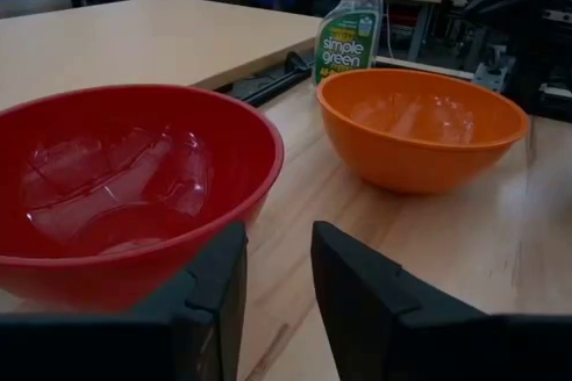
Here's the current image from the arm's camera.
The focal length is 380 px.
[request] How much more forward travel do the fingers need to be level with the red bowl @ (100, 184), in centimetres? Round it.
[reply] 25
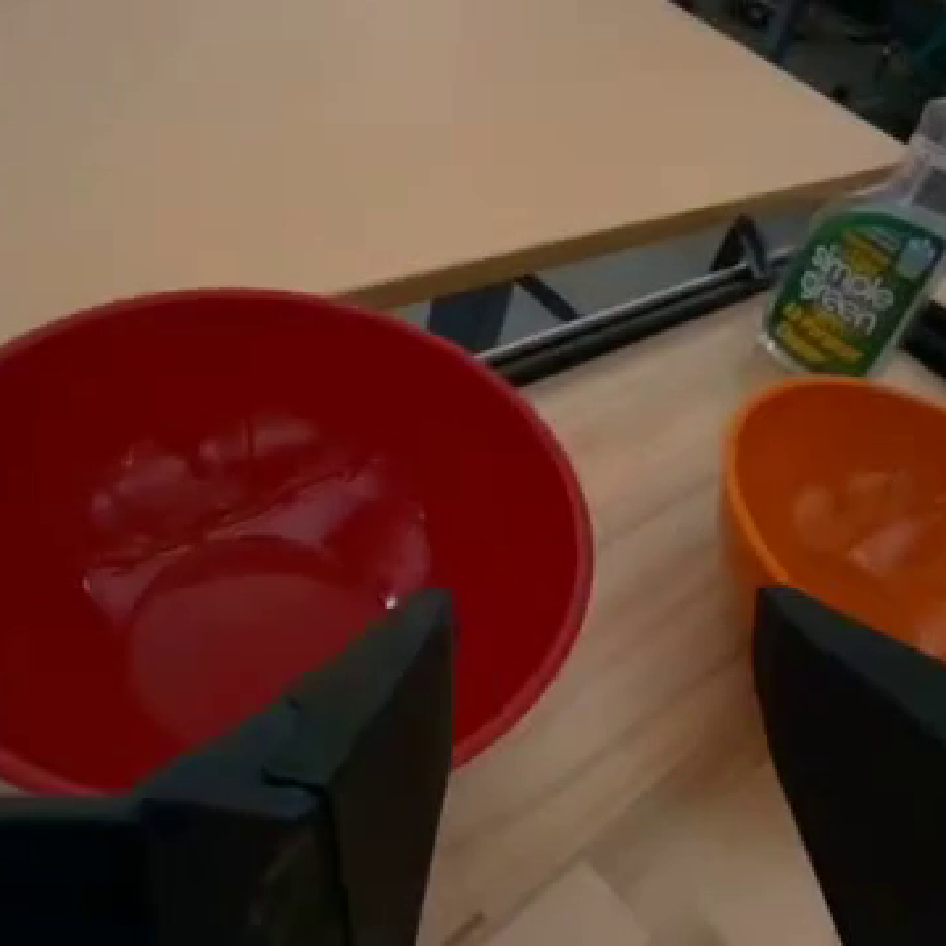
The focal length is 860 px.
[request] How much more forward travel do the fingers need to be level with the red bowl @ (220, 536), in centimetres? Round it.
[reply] 29
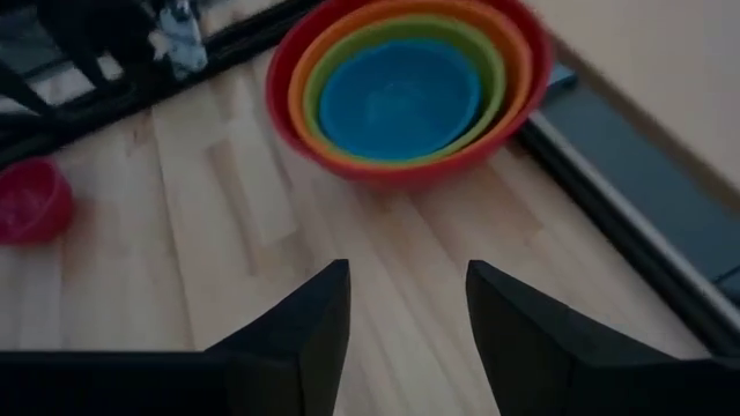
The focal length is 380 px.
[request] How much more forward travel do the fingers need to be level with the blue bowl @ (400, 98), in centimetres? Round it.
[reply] 32
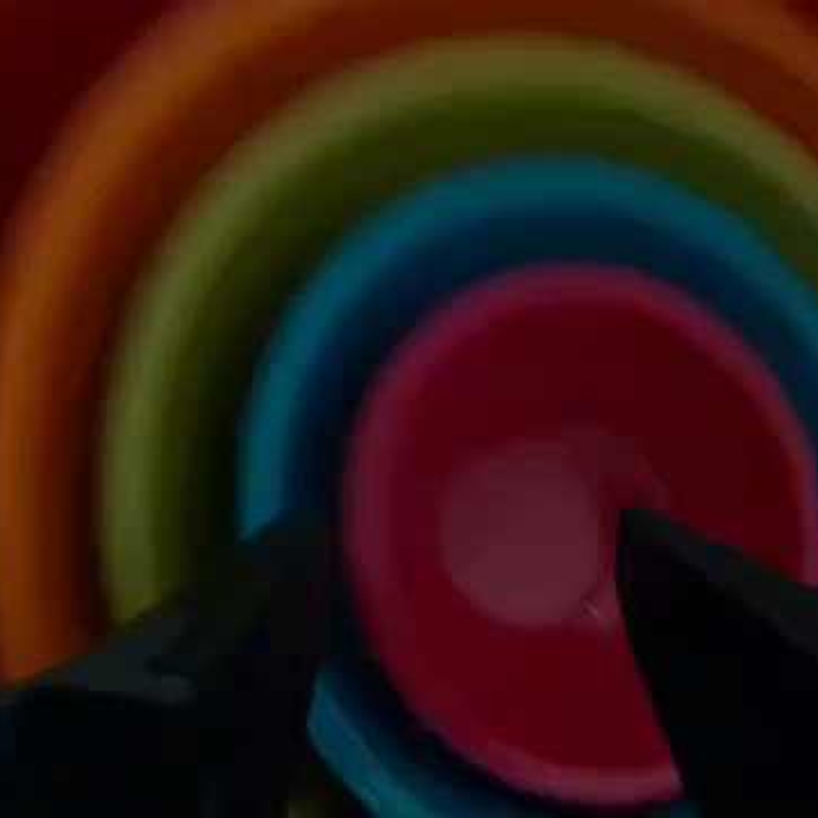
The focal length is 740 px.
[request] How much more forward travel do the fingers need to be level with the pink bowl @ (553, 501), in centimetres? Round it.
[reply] 8
